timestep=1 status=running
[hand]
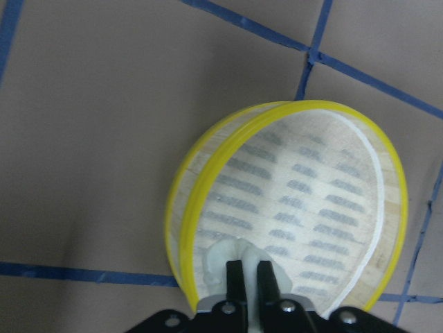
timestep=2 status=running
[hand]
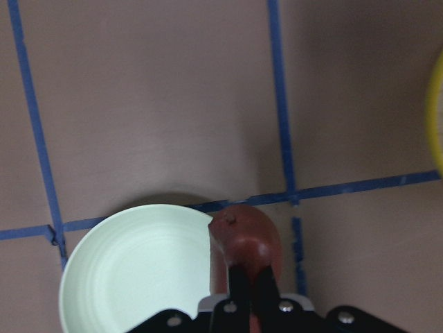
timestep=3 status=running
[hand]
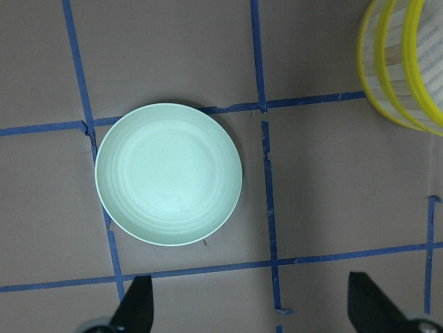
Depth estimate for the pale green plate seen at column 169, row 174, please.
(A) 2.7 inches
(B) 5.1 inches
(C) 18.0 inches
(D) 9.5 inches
C
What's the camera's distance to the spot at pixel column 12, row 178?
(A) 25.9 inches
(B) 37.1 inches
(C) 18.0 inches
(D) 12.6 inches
C
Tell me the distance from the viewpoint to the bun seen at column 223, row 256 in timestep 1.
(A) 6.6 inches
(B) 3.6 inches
A
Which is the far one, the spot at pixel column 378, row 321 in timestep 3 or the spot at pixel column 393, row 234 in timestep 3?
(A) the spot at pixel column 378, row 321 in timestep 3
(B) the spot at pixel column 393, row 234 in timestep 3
B
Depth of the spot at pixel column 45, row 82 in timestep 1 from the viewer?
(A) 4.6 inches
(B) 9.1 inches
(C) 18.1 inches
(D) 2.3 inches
B
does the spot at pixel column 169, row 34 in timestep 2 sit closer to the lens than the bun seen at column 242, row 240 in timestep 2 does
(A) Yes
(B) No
B
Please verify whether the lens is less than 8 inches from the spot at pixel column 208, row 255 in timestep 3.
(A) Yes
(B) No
B
